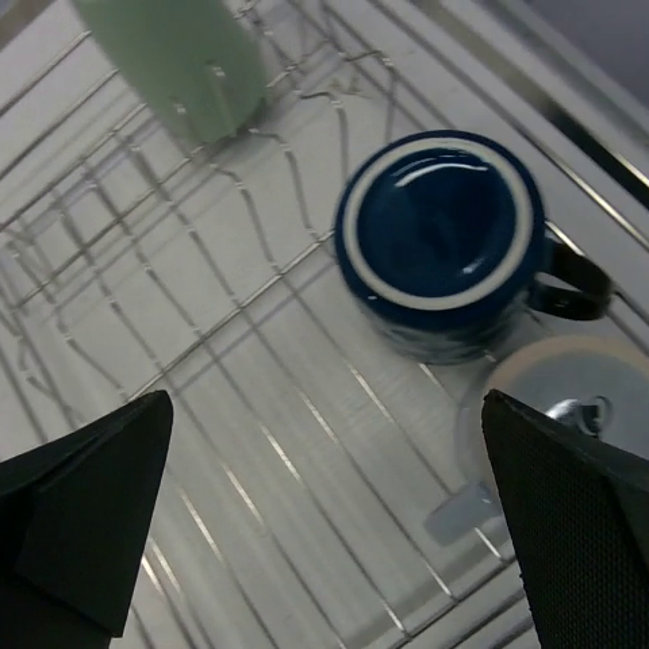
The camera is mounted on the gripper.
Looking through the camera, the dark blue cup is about 20.2 cm away.
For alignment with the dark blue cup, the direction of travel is right.
